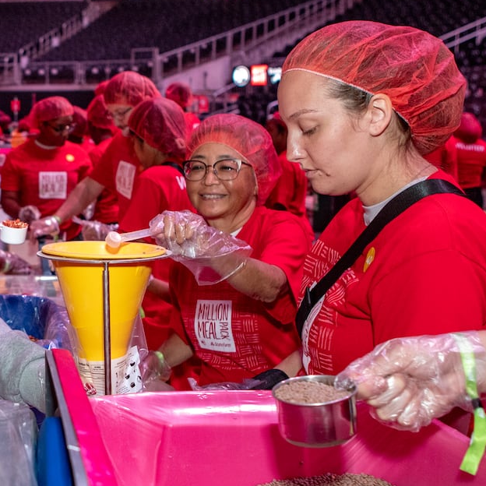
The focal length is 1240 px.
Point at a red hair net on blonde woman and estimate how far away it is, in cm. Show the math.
Pixel: (390, 72)
Edge pixels: (308, 35), (459, 107)
Size in the image = sqrt((459 - 308)**2 + (107 - 35)**2) = 167 px
True size ~ 30.2 cm
Distance from the camera = focal length * true size / size in the image = 1240 * 30.2 / 167 = 224.2 cm
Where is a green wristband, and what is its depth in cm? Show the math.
Pixel: (477, 409)
Edge pixels: (463, 335), (477, 471)
Size in the image = sqrt((477 - 463)**2 + (471 - 335)**2) = 137 px
True size ~ 19.3 cm
Distance from the camera = focal length * true size / size in the image = 1240 * 19.3 / 137 = 174.7 cm
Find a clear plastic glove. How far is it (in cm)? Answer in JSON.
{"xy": [415, 378], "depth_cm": 180.2}
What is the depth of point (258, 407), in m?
1.981
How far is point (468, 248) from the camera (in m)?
2.050
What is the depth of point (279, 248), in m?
2.961
